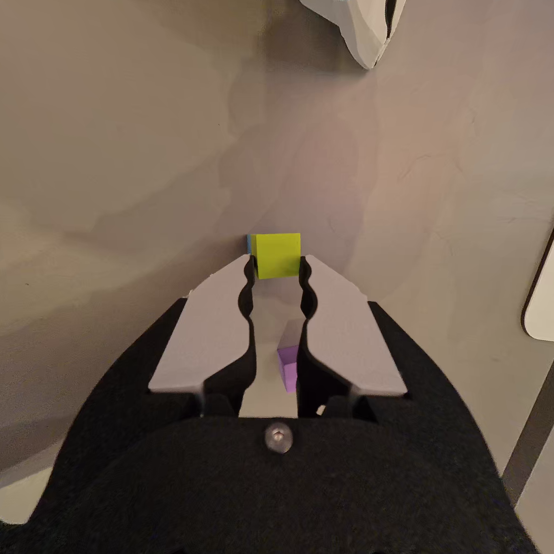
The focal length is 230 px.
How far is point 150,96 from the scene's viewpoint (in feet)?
0.486

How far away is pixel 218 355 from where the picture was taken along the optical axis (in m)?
0.071

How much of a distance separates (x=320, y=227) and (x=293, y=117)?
8.0 centimetres

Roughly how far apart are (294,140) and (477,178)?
0.540 ft

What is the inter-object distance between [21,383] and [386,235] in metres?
0.300

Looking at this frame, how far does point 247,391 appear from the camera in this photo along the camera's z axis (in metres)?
0.202

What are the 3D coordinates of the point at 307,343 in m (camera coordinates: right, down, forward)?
(0.010, 0.022, 0.075)

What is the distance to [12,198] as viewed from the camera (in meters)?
0.145

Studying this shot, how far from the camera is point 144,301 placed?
172 mm

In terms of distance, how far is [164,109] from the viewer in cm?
15.1

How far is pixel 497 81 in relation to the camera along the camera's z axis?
7.33 inches

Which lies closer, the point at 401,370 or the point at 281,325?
the point at 401,370

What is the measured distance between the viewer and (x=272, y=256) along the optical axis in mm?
131

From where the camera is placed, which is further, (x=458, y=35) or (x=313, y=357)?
(x=458, y=35)

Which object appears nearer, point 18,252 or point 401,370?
point 401,370

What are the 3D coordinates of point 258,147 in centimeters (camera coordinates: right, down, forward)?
(-1.3, -9.3, 16.6)

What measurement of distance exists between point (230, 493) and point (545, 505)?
0.538 metres

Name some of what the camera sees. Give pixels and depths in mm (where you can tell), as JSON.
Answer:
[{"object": "yellow-green foam cube", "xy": [277, 252], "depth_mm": 131}, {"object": "blue cube", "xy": [248, 243]}, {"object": "purple cube", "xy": [288, 371], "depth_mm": 176}, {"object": "similar white board", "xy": [539, 299], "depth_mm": 236}]
